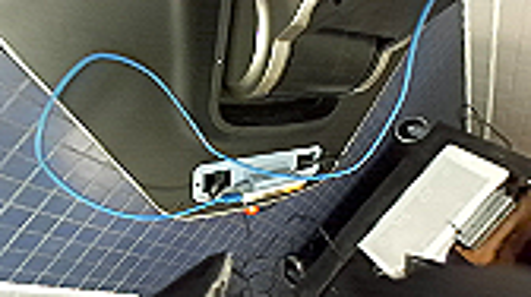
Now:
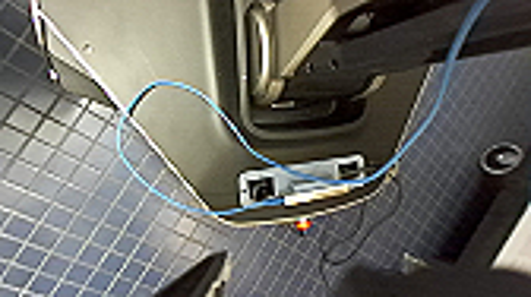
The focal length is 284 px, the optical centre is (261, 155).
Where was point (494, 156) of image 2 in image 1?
[406, 127]
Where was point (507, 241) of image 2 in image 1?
[398, 201]
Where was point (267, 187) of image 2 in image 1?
[223, 181]
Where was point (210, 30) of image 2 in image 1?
out of view
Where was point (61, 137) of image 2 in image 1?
out of view
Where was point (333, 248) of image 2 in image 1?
hidden
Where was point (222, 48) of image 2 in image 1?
[194, 18]
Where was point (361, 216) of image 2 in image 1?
hidden
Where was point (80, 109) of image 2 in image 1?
out of view
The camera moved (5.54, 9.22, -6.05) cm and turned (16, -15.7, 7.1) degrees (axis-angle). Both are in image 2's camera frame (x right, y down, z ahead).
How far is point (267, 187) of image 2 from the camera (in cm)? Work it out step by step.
Match in image 1: (223, 181)
Lens distortion: small
Without the rotation = (223, 181) rotated by (-16, 15.7, -7.1) degrees = (311, 266)
Parallax in y = 266 - 187 = 79 px
Pixels from centre = 266 - 155 = 111 px
Depth = (focal length × move down - pixels from centre × move ahead) / parallax = (284 × 9.22 - 111 × (-6.05)) / 79 = (2618.48 - (-671.55)) / 79 = 3290.03 / 79 = 41.6 cm
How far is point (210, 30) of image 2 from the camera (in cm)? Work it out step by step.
Match in image 1: out of view, so can't triangulate
Depth ≈ 37.0 cm
